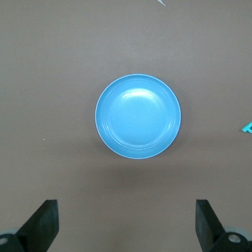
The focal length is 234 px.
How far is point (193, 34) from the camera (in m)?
0.54
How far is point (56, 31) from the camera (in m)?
0.54
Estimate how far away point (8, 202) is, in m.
0.59
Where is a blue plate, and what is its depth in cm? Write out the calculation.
Position in the image: (139, 117)
Opposite edges: (95, 116), (181, 116)
Apparent span = 181 − 95 = 86 px
True span ≈ 19.9 cm
Distance = focal length × true span / apparent span = 234 × 19.9 / 86 = 54.1 cm
